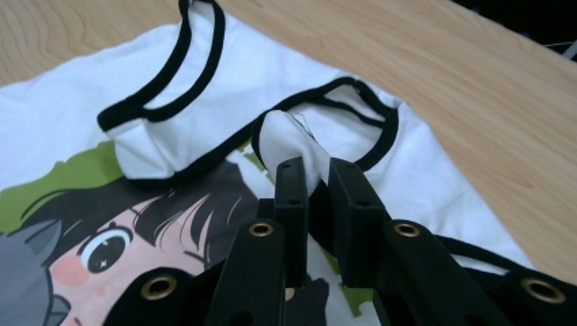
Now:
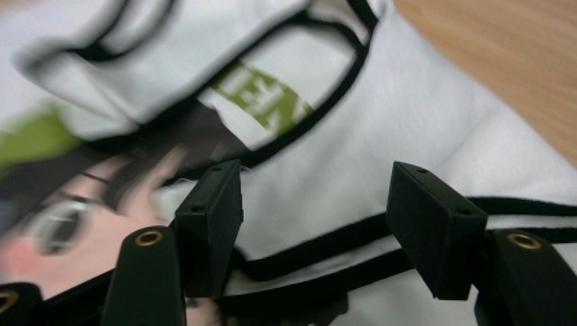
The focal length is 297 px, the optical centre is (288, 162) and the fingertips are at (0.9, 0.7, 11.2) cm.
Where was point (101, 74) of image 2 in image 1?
[152, 127]
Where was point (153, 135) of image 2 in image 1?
[186, 182]
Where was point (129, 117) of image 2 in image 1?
[170, 165]
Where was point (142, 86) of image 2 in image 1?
[183, 141]
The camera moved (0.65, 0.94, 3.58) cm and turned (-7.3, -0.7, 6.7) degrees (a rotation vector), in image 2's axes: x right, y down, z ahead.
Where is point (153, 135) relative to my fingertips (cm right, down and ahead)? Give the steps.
Same point in image 1: (186, 182)
Lens distortion: small
Corrected for the turn = (186, 182) rotated by (7.3, 0.7, -6.7) degrees = (191, 156)
Shift in x = 191 - 153 = 38 px
Pixels from centre = 191 - 288 = -97 px
Depth = (focal length * move right - pixels from centre * move ahead) / shift = (297 * 0.65 - (-97) * 3.58) / 38 = (193.05 - (-347.26)) / 38 = 540.31 / 38 = 14.2 cm
Right of the camera = (x - centre x) * depth / focal length = (153 - 288) * 14.2 / 297 = -6.5 cm
Down from the camera = (y - centre y) * depth / focal length = (135 - 162) * 14.2 / 297 = -1.3 cm
From the fingertips = (right, down, depth) - fingertips = (-6.5, -1.3, 14.2) - (0.9, 0.7, 11.2) = (-7.4, -2.0, 3.0) cm
Between the fingers? no
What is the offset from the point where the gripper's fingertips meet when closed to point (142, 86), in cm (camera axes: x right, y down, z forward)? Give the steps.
Same point in image 1: (183, 141)
Lens distortion: small
Corrected for the turn = (183, 141) rotated by (7.3, 0.7, -6.7) degrees = (182, 115)
Shift in x = 182 - 142 = 40 px
Pixels from centre = 182 - 288 = -106 px
Depth = (focal length * move right - pixels from centre * move ahead) / shift = (297 * 0.65 - (-106) * 3.58) / 40 = (193.05 - (-379.48)) / 40 = 572.53 / 40 = 14.3 cm
Right of the camera = (x - centre x) * depth / focal length = (142 - 288) * 14.3 / 297 = -7.0 cm
Down from the camera = (y - centre y) * depth / focal length = (86 - 162) * 14.3 / 297 = -3.7 cm
From the fingertips = (right, down, depth) - fingertips = (-7.0, -3.7, 14.3) - (0.9, 0.7, 11.2) = (-7.9, -4.4, 3.1) cm
Between the fingers? no
